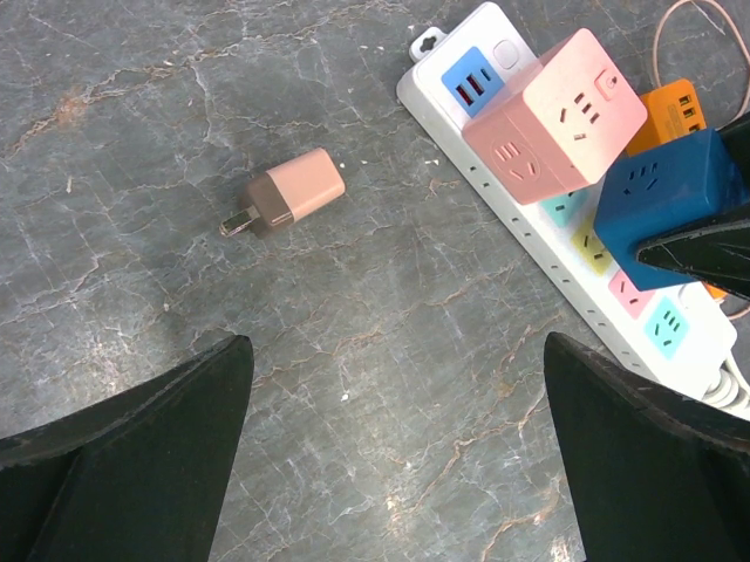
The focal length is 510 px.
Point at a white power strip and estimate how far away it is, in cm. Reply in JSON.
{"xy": [669, 334], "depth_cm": 34.7}
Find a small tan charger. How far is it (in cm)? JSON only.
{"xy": [293, 190], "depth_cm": 23.9}
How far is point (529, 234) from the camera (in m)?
0.318
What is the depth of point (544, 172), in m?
0.262
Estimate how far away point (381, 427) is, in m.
0.296
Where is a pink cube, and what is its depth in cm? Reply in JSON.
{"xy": [554, 128], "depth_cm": 24.0}
